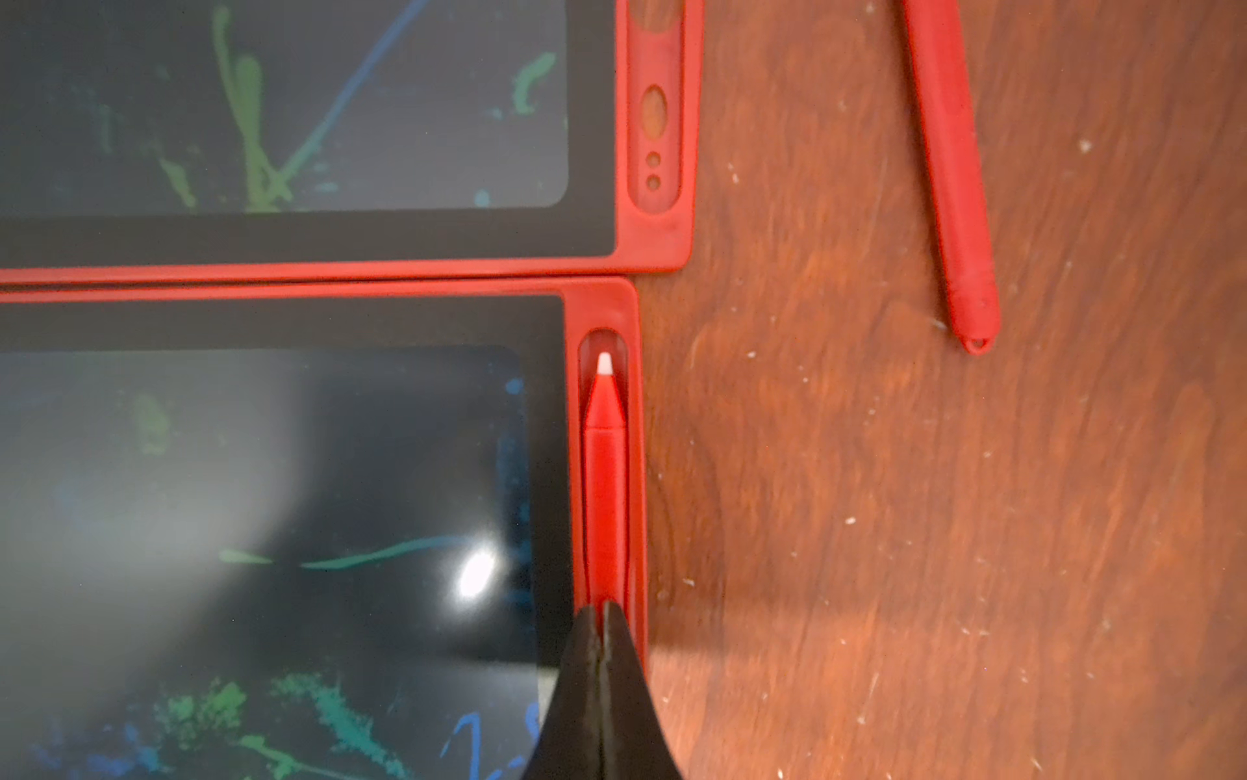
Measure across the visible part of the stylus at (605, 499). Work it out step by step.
True size ≈ 4.9 cm
Endpoints: (602, 353), (608, 599)
Size in pixels = √((608 − 602)² + (599 − 353)²) = 246 px
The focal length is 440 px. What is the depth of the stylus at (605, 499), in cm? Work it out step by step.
Distance from the camera = focal length × true size ÷ size in pixels = 440 × 4.9 ÷ 246 = 8.8 cm
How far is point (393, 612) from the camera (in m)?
0.10
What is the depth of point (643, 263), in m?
0.09
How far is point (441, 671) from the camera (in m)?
0.10
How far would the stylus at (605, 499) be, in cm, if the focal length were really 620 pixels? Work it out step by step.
Distance from the camera = focal length × true size ÷ size in pixels = 620 × 4.9 ÷ 246 = 12.3 cm
